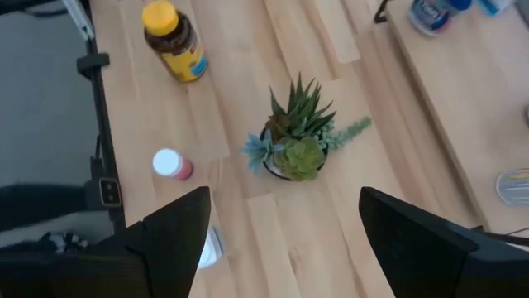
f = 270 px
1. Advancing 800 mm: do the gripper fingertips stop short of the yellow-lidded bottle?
No.
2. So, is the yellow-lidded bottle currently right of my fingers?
No.
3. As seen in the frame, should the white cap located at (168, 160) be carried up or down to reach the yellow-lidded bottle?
Up.
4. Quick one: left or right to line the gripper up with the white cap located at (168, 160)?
Left.
